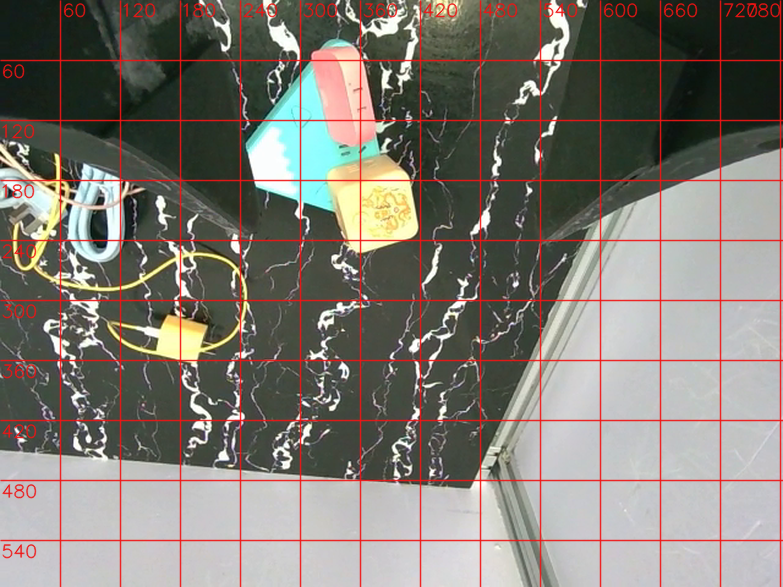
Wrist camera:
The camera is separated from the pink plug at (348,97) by 12.5 inches.
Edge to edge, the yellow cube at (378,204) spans 2.3 inches.
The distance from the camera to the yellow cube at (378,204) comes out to 14.1 inches.
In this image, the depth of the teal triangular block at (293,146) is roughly 14.9 inches.
